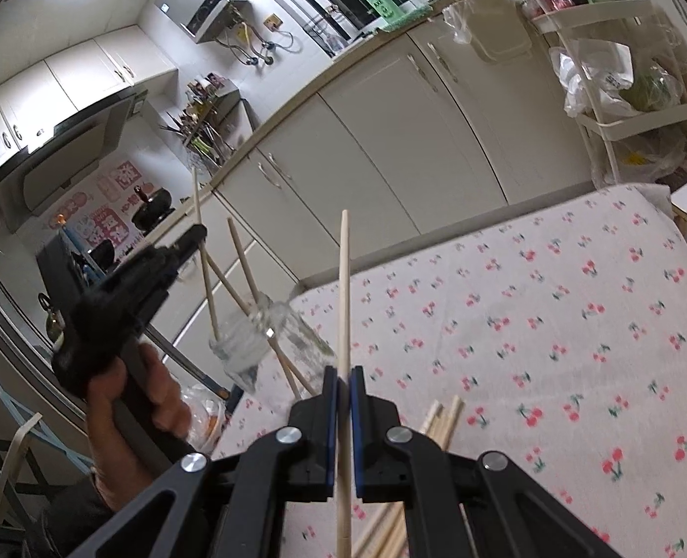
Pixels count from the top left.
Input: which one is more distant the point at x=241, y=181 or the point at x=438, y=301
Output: point at x=241, y=181
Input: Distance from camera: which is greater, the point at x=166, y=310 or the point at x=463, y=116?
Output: point at x=166, y=310
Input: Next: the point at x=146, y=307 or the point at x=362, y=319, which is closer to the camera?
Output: point at x=146, y=307
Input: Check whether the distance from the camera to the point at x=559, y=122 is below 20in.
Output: no
